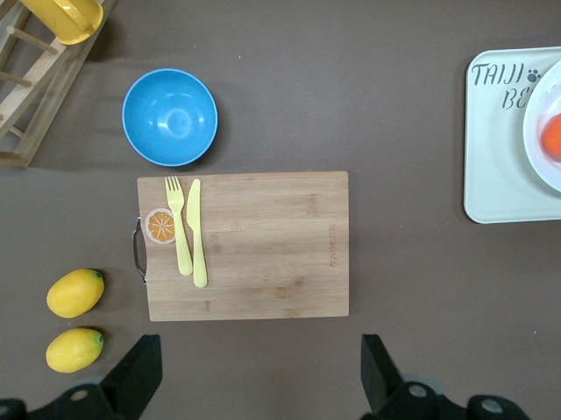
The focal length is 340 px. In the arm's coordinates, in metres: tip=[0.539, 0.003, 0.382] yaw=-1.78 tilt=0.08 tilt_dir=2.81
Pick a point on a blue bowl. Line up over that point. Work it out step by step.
Blue bowl: at (170, 114)
Spot straight below the gripper: (279, 213)
Offset right in the picture: about -0.161 m
Offset up in the picture: about 0.157 m
Picture right, in the arm's axes = (cos(yaw), sin(yaw)) = (cos(-1.78), sin(-1.78)) = (-0.208, -0.978)
Picture up, in the arm's axes = (-sin(yaw), cos(yaw)) = (0.978, -0.208)
Move = offset right * picture right + offset up * picture up = -0.161 * (-0.208, -0.978) + 0.157 * (0.978, -0.208) = (0.187, 0.125) m
New position = tip + move = (0.539, 0.003) + (0.187, 0.125) = (0.726, 0.128) m
Length of the move = sqrt(0.187^2 + 0.125^2) = 0.225 m
Lined up to begin with (within 0.02 m)? 0.225 >= 0.02, so no
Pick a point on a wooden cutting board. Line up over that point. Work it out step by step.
Wooden cutting board: at (275, 227)
Spot straight below the gripper: (279, 213)
Offset right in the picture: about -0.005 m
Offset up in the picture: about -0.023 m
Picture right, in the arm's axes = (cos(yaw), sin(yaw)) = (cos(-1.78), sin(-1.78)) = (-0.208, -0.978)
Picture up, in the arm's axes = (-sin(yaw), cos(yaw)) = (0.978, -0.208)
Move = offset right * picture right + offset up * picture up = -0.005 * (-0.208, -0.978) + (-0.023) * (0.978, -0.208) = (-0.021, 0.010) m
New position = tip + move = (0.539, 0.003) + (-0.021, 0.010) = (0.518, 0.013) m
Length of the move = sqrt((-0.021)^2 + 0.010^2) = 0.023 m
Lined up to begin with (within 0.02 m)? 0.023 >= 0.02, so no
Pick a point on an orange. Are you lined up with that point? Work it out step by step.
Orange: at (159, 222)
Spot straight below the gripper: (279, 213)
Offset right in the picture: about -0.189 m
Offset up in the picture: about -0.009 m
Picture right, in the arm's axes = (cos(yaw), sin(yaw)) = (cos(-1.78), sin(-1.78)) = (-0.208, -0.978)
Picture up, in the arm's axes = (-sin(yaw), cos(yaw)) = (0.978, -0.208)
Move = offset right * picture right + offset up * picture up = -0.189 * (-0.208, -0.978) + (-0.009) * (0.978, -0.208) = (0.031, 0.187) m
New position = tip + move = (0.539, 0.003) + (0.031, 0.187) = (0.570, 0.190) m
Length of the move = sqrt(0.031^2 + 0.187^2) = 0.190 m
Lined up (within 0.02 m)? 0.190 >= 0.02, so no
